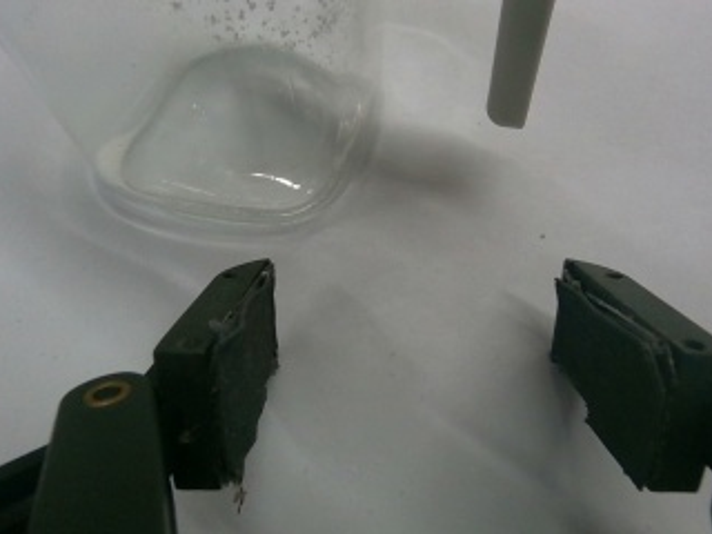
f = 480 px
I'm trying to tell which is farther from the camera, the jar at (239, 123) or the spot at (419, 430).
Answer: the jar at (239, 123)
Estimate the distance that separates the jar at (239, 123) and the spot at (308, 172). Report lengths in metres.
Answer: 0.029 m
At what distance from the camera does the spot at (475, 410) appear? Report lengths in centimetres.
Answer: 10.0 cm
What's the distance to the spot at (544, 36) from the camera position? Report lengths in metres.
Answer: 0.090 m
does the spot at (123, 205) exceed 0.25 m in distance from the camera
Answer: no
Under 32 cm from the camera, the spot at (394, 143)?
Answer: yes
